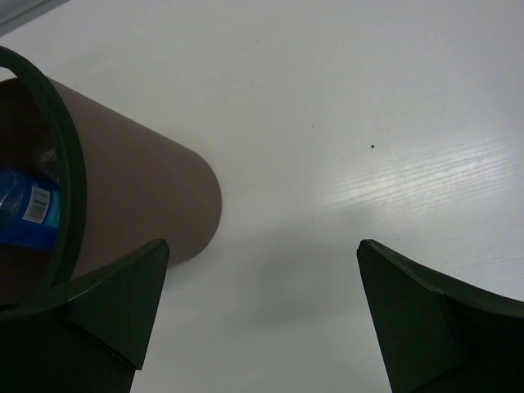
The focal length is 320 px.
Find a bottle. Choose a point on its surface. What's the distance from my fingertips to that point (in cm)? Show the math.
Where the fingertips would meet: at (261, 247), depth ~ 14.9 cm
Bottle: at (29, 198), depth ~ 26.7 cm
Ahead = object depth - fingertip depth = 26.7 - 14.9 = 11.8 cm
Right of the fingertips ~ -19.7 cm
Down from the fingertips ~ -2.3 cm
Distance = sqrt(ahead**2 + right**2 + down**2) = sqrt(11.8**2 + (-19.7)**2 + (-2.3)**2) = 23.1 cm
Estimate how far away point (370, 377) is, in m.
0.35
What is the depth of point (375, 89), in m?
0.36
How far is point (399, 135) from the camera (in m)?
0.35
